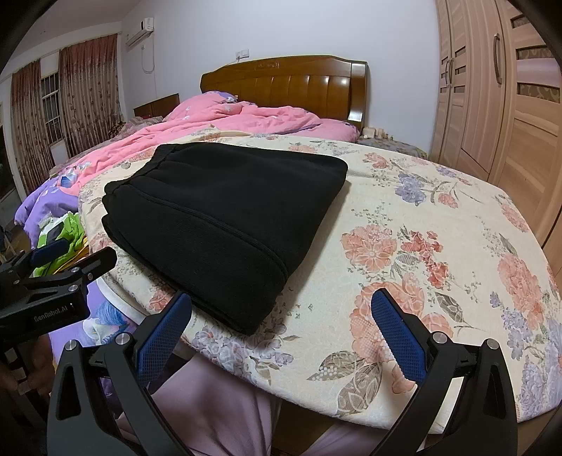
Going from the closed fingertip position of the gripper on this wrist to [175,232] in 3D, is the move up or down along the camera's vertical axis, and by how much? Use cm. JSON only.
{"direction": "up", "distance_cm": 3.9}

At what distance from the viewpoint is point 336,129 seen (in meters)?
1.243

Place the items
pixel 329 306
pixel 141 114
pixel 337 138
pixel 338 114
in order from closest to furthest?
pixel 329 306 → pixel 337 138 → pixel 338 114 → pixel 141 114

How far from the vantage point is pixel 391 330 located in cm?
8.5

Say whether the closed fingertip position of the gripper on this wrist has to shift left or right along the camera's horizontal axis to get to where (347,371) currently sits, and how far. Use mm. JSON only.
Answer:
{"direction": "right", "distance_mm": 48}

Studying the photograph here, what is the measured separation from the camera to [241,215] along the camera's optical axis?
0.184m

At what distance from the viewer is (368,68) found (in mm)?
1274

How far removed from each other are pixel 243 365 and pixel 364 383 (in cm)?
9.4

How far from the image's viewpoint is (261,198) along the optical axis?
0.694ft

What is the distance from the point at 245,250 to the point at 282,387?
0.107m

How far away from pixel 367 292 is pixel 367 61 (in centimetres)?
192.9

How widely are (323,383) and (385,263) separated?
13.9 cm

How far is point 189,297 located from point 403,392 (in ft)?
0.537

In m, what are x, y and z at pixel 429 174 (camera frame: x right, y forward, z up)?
(0.310, 0.364, 0.126)

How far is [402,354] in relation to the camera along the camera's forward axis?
7.0 cm

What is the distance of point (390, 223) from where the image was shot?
0.260 meters

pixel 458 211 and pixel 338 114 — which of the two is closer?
pixel 458 211

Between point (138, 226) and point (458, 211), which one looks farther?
point (458, 211)

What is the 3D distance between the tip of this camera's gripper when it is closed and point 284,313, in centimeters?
5.9

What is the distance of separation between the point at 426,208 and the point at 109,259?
15.44 inches

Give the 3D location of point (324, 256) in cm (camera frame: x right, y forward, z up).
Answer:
(4.6, 22.7, -2.2)

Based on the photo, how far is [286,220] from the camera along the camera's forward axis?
19.8cm

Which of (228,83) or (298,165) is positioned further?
(228,83)

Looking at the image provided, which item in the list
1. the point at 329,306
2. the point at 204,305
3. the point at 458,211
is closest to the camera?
the point at 204,305

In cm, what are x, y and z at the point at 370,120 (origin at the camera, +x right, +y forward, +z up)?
(76.3, 156.3, 98.4)

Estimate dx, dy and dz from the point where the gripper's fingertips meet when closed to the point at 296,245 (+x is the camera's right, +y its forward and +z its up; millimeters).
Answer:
(13, 61, 28)

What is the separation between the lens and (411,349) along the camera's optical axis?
0.064 meters
